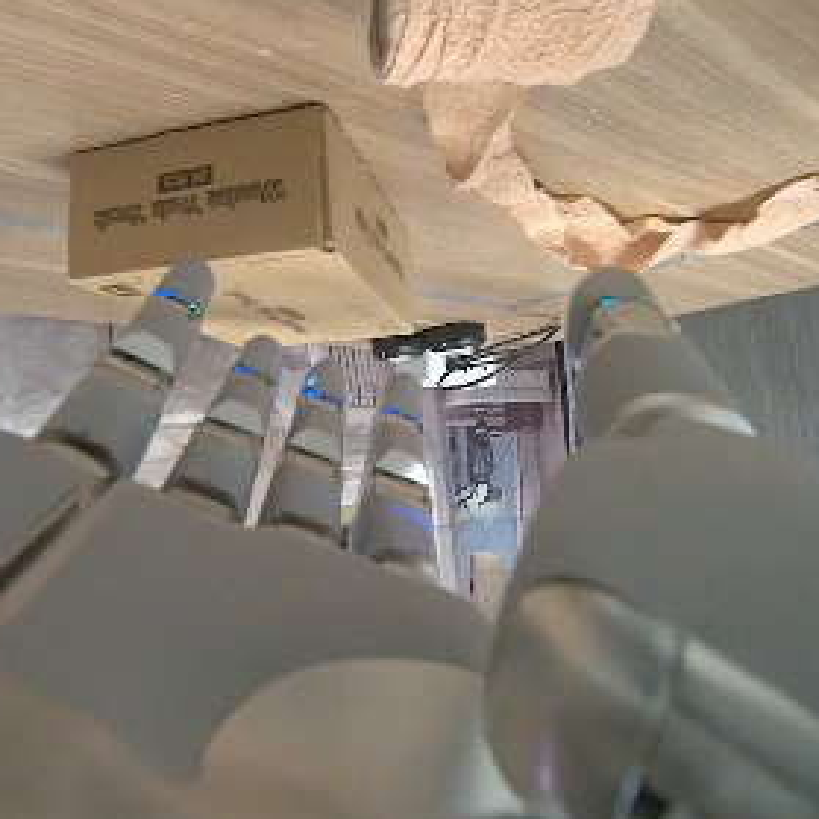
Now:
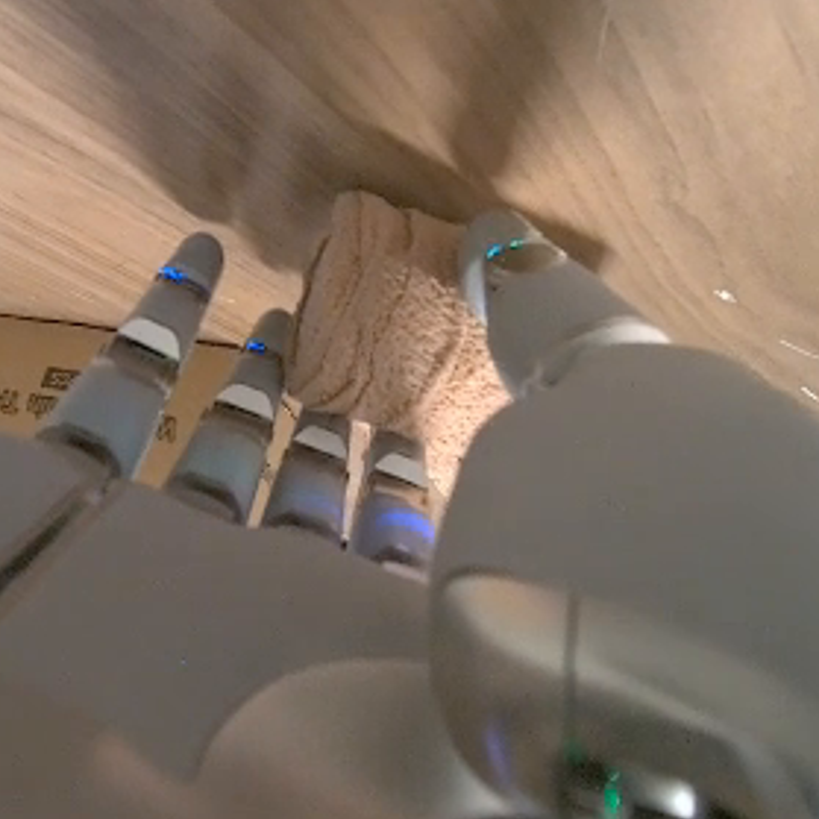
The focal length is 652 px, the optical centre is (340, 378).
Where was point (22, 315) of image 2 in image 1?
[118, 141]
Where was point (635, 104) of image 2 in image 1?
out of view
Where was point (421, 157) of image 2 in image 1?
out of view
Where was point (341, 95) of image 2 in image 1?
out of view
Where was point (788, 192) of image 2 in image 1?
out of view
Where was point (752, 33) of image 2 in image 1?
out of view
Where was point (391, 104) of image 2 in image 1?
out of view
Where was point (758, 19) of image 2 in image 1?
out of view
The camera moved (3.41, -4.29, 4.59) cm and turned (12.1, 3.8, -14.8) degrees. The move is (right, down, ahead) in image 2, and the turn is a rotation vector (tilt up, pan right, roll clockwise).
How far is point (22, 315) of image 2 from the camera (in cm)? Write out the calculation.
Same point in image 1: (118, 141)
Lens distortion: small, but non-square pixels can throw off triangulation
Depth ≈ 30.4 cm
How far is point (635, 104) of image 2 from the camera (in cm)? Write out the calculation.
Same point in image 1: out of view, so can't triangulate
Depth ≈ 12.6 cm
